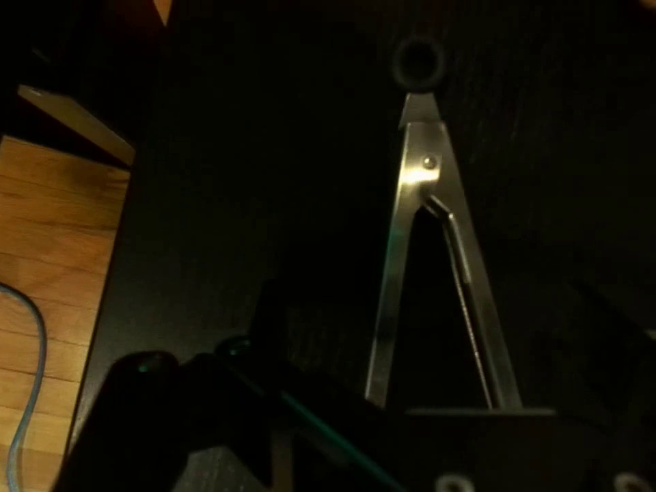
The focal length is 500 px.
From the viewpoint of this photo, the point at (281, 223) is 19.2cm away.
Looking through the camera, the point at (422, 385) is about 19.7cm away.
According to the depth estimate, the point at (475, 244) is 18.1cm from the camera.
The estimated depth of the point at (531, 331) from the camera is 20.3cm.
